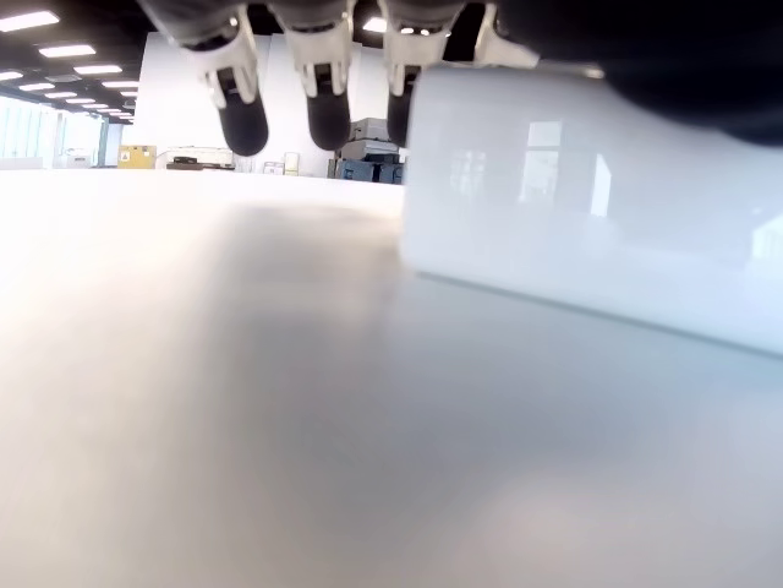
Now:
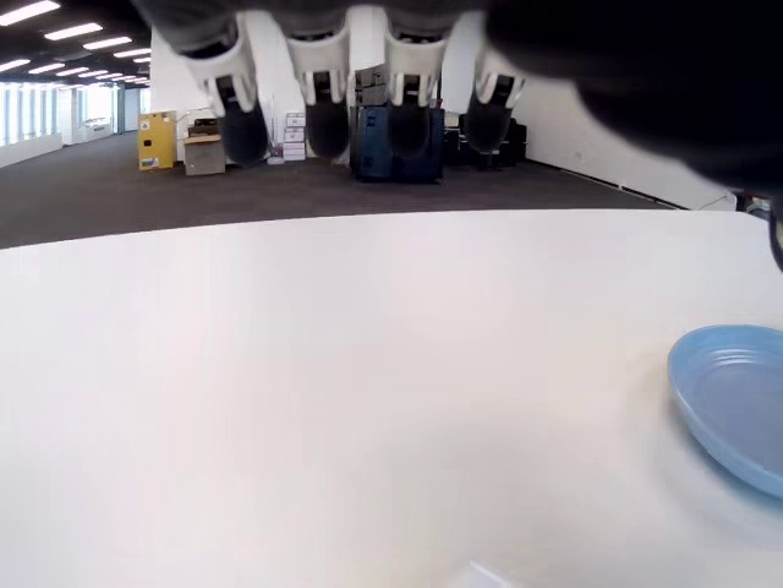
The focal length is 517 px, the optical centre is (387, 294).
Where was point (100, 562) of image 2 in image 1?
out of view
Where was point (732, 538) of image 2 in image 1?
out of view
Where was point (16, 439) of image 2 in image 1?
out of view
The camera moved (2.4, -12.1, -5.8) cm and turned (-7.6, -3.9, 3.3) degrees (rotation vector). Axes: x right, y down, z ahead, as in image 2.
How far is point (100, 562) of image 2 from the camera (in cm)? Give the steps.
In image 1: out of view, so can't triangulate
Estimated depth ≈ 13.5 cm
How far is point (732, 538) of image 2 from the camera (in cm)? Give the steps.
In image 1: out of view, so can't triangulate
Estimated depth ≈ 13.8 cm
